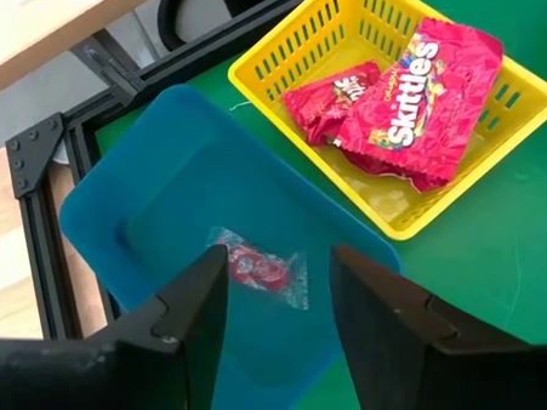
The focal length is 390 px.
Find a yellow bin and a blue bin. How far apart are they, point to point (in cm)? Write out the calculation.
Yellow bin: pixel (493, 155), depth ≈ 20.2 cm
Blue bin: pixel (164, 204), depth ≈ 31.5 cm
Gap in the image plane ≈ 19.0 cm
Depth gap = 31.5 - 20.2 = 11.3 cm
Total distance = √(gap in the image plane² + depth gap²) = √(19.0² + 11.3²) = 22.1 cm
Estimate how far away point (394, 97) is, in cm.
23.2
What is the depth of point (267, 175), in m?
0.290
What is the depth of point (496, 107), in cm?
23.0
